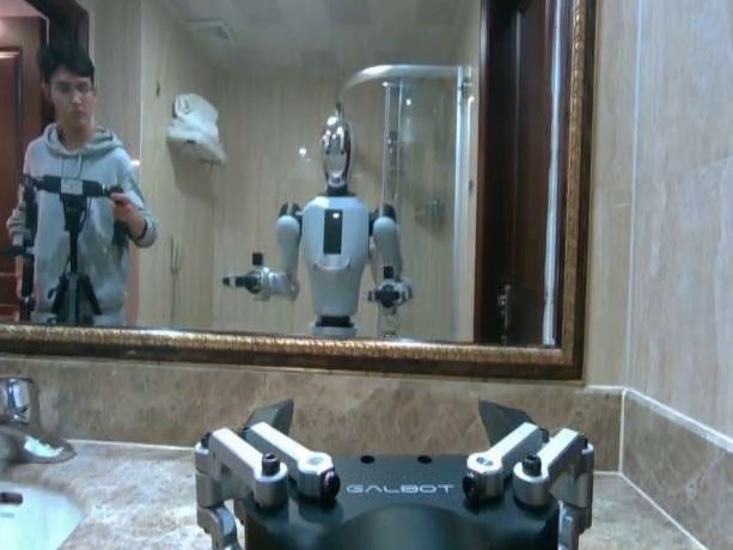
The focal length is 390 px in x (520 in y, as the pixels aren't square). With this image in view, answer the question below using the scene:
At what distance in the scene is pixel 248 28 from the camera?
279.5cm

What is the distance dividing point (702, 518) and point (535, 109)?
1293mm

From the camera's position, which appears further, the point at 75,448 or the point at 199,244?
the point at 199,244

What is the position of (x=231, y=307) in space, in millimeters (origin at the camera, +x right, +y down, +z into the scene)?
(-1108, 204, 3189)

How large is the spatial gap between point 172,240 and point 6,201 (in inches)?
32.51

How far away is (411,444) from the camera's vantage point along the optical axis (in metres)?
0.751

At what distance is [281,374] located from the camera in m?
0.765

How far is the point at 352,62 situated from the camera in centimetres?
311.3

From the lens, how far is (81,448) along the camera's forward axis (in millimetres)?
755

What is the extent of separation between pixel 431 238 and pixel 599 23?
80.17 inches

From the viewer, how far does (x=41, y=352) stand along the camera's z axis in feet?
2.597

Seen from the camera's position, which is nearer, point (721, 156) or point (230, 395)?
point (721, 156)

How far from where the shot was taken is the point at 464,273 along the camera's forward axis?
2319 millimetres

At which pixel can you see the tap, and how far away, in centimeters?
(14,422), 69.1 centimeters

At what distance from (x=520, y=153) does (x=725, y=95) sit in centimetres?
122.8

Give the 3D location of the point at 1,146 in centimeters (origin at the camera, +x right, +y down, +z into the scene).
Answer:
(-196.2, -51.8, 209.9)

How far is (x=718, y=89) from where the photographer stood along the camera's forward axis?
531 mm

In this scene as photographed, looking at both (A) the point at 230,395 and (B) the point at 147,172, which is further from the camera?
(B) the point at 147,172
